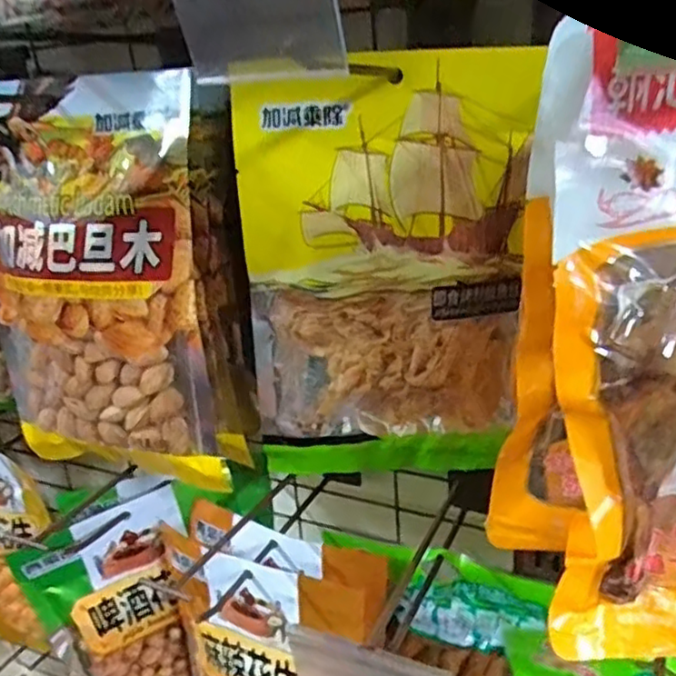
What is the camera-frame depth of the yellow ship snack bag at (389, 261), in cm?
37.7
